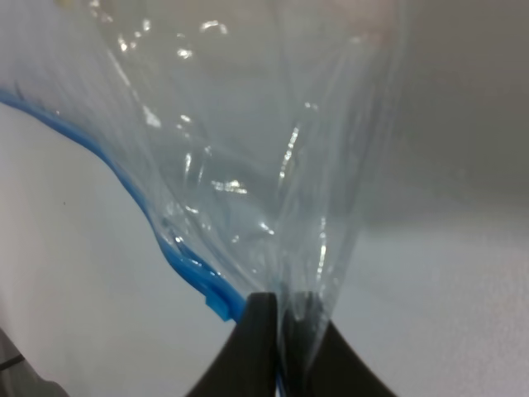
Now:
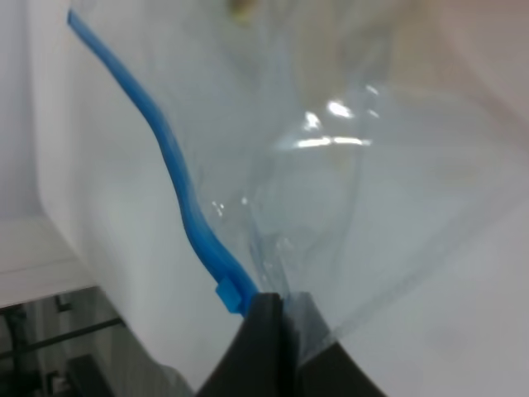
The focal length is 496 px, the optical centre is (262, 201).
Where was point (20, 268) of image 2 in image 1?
out of view
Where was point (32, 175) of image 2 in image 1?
out of view
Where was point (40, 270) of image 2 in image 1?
out of view
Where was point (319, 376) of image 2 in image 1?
on the gripper
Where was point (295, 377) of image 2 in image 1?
on the gripper
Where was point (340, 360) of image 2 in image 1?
on the gripper
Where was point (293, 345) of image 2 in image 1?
on the gripper
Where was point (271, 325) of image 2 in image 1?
on the gripper
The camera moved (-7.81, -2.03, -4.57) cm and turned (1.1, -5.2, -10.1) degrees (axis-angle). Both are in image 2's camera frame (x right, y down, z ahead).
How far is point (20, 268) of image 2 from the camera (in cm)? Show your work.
In image 1: out of view, so can't triangulate
Depth by eye ≈ 98.0 cm
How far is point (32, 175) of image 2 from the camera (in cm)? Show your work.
In image 1: out of view, so can't triangulate
Depth by eye ≈ 65.9 cm
